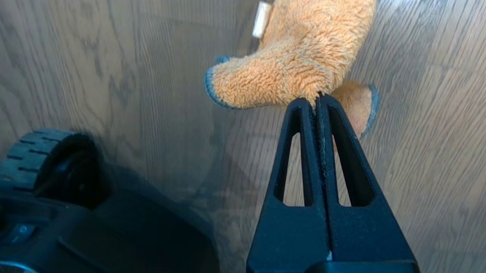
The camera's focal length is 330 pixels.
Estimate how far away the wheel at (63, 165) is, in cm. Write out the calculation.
True size ≈ 14.4 cm
Opposite edges: (6, 155), (102, 173)
Size in pixels = √((102 - 6)² + (173 - 155)²) = 98 px
Depth = focal length · true size / size in pixels = 330 · 14.4 / 98 = 48.5 cm
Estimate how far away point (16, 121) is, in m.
0.525
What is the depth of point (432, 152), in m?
0.534
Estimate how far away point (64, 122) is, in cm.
52.5
